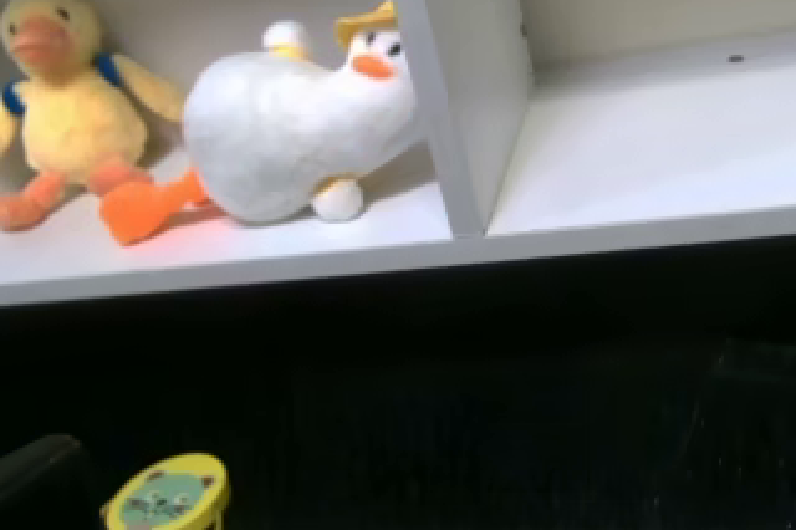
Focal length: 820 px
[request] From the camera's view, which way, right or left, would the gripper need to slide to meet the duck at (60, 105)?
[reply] Left
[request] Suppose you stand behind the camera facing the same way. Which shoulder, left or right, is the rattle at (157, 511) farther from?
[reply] Right
